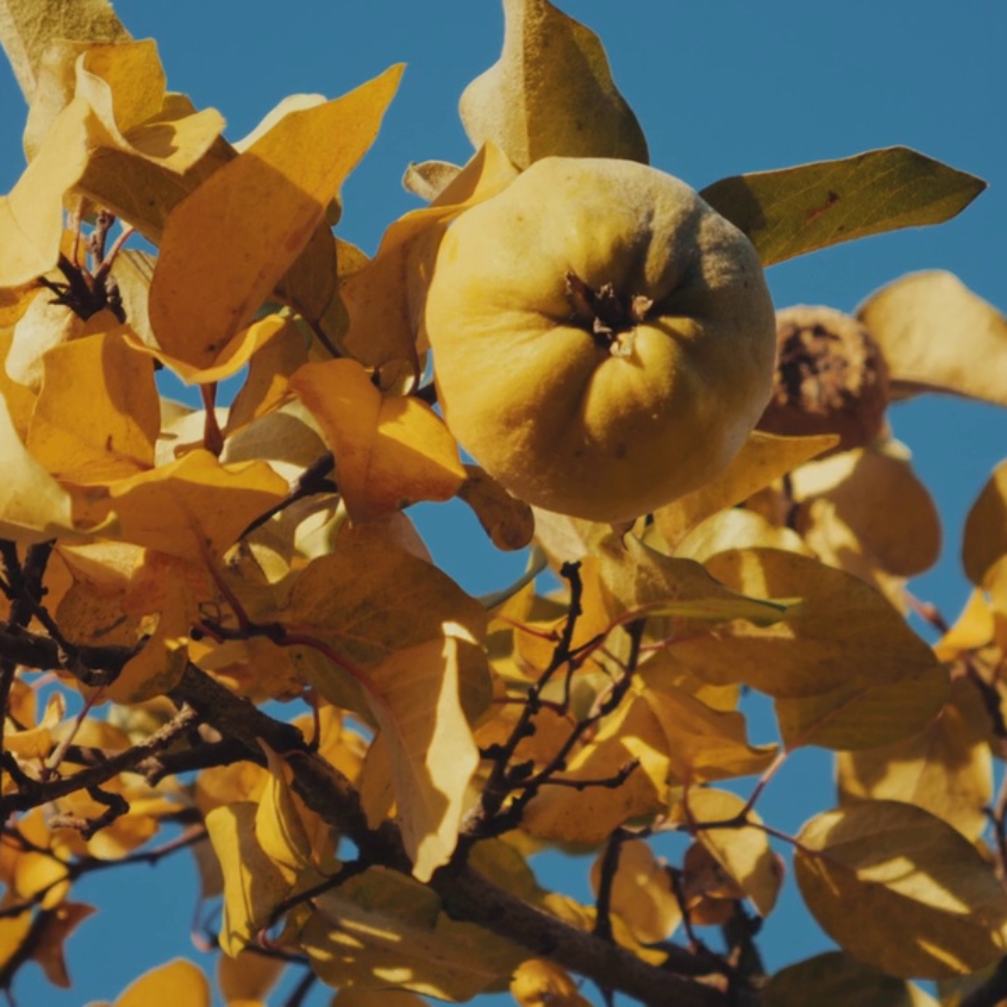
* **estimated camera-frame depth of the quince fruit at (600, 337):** 0.54 m
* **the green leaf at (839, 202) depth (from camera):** 0.60 m
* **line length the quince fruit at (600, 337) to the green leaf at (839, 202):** 0.09 m
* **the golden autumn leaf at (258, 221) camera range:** 0.55 m
